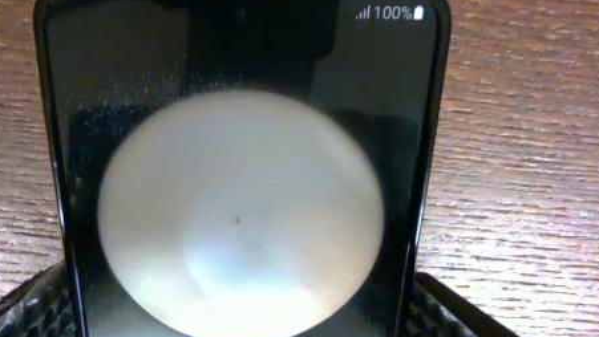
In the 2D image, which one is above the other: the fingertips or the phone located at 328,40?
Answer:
The phone located at 328,40
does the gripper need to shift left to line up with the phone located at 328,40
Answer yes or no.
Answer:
No
